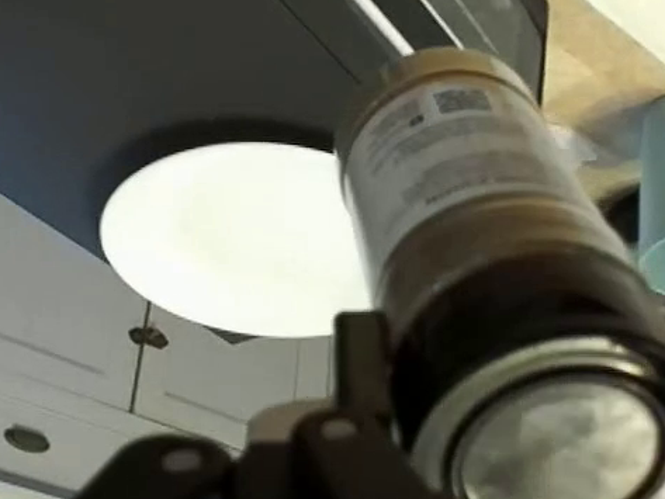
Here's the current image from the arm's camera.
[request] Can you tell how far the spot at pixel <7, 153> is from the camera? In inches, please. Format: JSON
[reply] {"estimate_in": 19.4}
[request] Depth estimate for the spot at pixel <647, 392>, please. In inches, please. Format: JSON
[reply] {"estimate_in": 5.6}
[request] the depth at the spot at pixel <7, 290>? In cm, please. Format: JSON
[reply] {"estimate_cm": 175.9}
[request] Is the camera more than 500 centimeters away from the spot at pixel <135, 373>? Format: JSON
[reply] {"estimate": false}
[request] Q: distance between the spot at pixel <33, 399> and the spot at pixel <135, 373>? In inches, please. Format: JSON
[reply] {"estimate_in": 9.7}
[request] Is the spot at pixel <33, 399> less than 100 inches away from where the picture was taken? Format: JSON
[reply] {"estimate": true}
